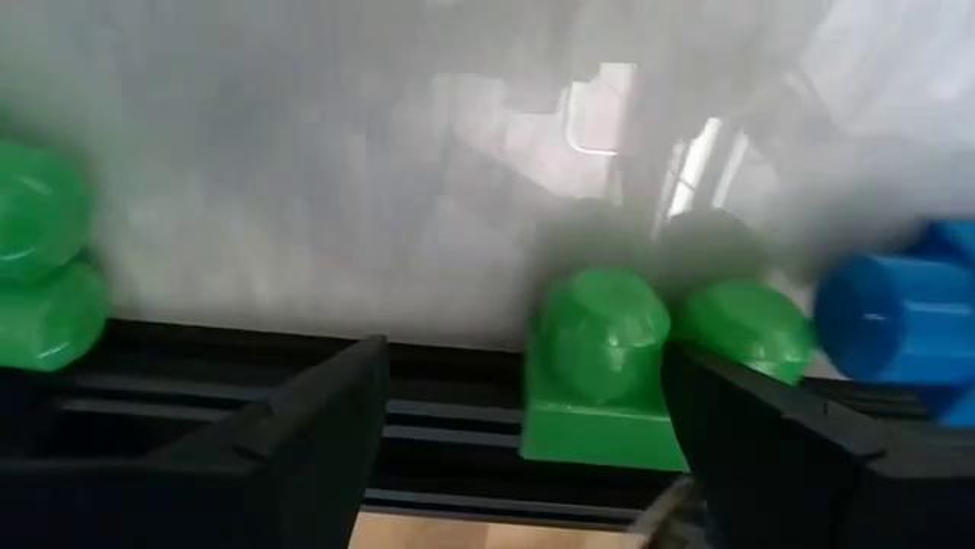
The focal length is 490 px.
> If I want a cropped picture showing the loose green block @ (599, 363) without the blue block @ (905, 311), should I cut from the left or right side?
right
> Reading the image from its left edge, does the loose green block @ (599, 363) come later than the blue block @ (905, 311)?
no
